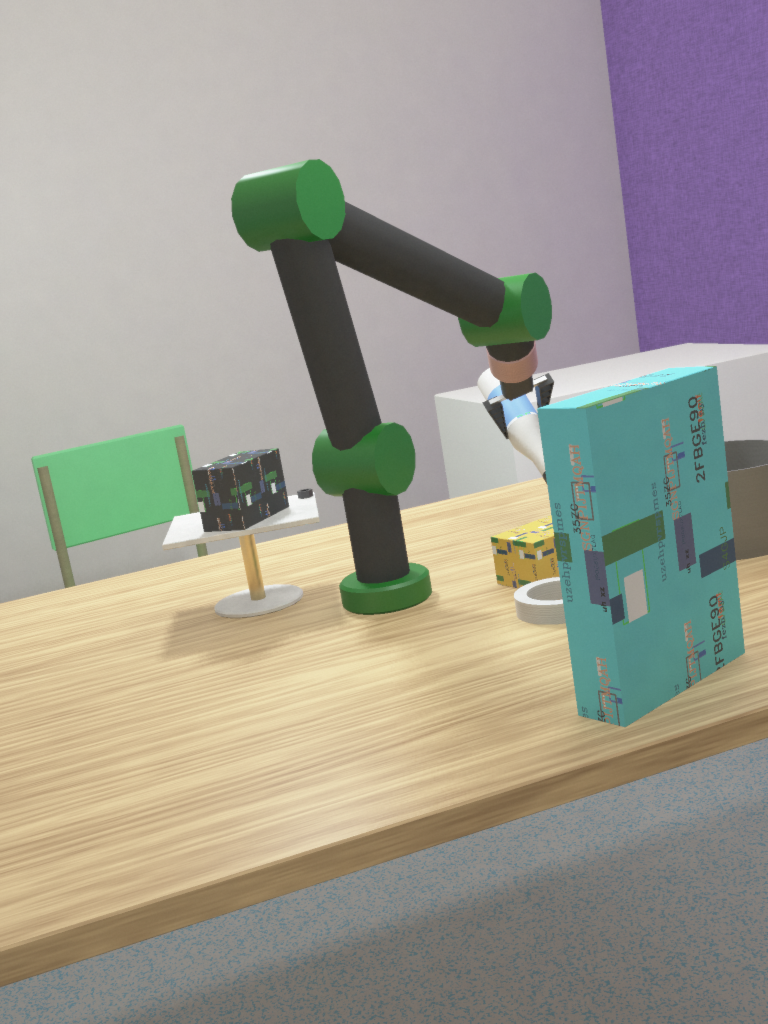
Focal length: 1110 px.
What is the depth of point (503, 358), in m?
1.584
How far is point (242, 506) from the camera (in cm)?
143.9
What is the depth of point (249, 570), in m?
1.536
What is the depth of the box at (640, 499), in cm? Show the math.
Actual size ≈ 29.4 cm
Edges: (625, 381), (668, 700)
Size in the image = √((668 - 625)² + (700 - 381)²) = 322 px
Depth = focal length · actual size / size in the image = 1110 · 29.4 / 322 = 101.3 cm
